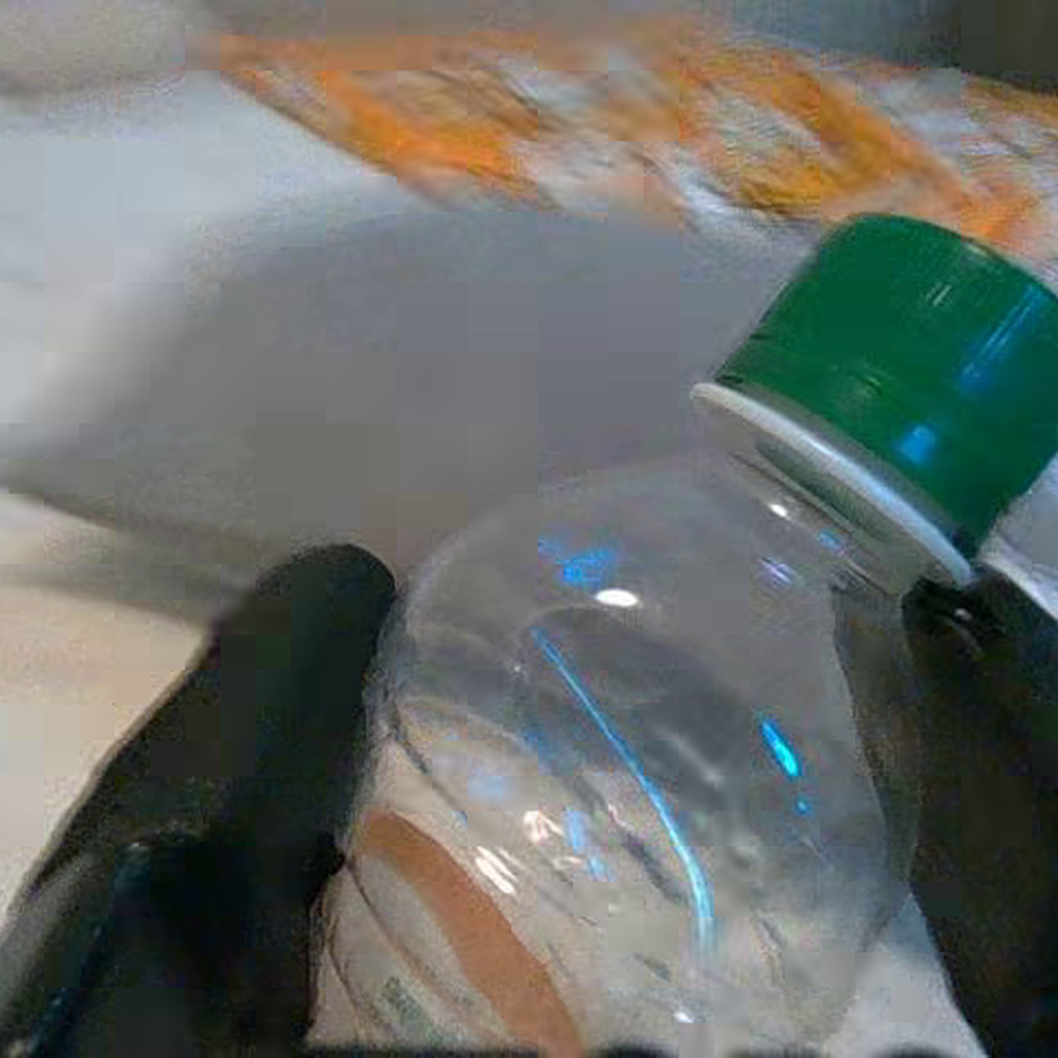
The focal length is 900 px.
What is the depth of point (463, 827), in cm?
8.8
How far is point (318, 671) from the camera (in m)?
0.076
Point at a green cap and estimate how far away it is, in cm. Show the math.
Position in the image: (924, 366)
Opposite edges: (797, 275), (1054, 455)
Span in the image = √((1054 − 797)² + (455 − 275)²) = 314 px
Real span ≈ 2.8 cm
Depth = focal length × real span / span in the image = 900 × 2.8 / 314 = 8.0 cm
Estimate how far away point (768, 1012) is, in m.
0.088
